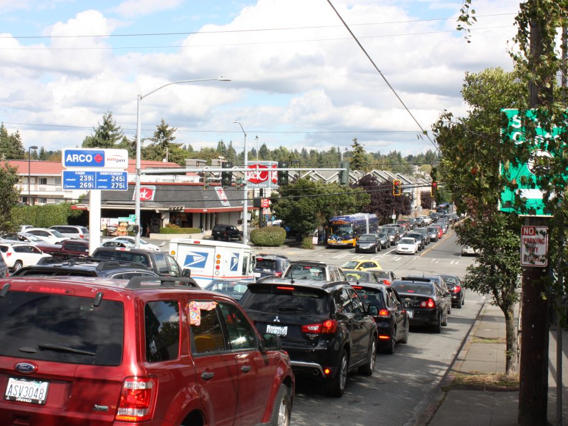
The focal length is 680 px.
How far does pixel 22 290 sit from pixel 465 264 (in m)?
52.7

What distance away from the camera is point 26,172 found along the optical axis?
78.9 metres

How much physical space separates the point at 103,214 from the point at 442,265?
33.3 m

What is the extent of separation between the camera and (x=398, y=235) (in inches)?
2895

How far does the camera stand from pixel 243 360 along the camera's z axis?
6.35 m

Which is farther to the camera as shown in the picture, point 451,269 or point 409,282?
point 451,269

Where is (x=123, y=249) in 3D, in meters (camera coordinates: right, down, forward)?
(-5.11, 1.17, 21.62)

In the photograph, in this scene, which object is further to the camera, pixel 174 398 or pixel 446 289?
pixel 446 289

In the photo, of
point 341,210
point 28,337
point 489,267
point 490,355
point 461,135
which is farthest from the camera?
point 341,210

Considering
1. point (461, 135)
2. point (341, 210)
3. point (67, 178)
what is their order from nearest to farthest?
point (461, 135)
point (67, 178)
point (341, 210)

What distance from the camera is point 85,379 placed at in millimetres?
4616

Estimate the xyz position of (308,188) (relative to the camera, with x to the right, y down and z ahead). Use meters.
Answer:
(2.35, -2.29, 63.89)

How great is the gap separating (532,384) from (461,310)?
74.1 ft

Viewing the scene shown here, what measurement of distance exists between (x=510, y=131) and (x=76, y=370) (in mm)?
5379

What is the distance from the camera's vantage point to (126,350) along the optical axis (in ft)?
15.5

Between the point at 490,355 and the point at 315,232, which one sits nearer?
the point at 490,355

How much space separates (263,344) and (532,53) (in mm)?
4622

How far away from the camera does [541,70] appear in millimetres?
7320

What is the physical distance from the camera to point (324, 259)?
53.6m

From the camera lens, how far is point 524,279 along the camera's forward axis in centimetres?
900

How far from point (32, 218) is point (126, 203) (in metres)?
10.0

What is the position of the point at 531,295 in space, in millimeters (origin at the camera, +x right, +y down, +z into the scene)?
(3214, 1069, 8835)

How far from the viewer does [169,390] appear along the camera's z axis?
16.0 feet
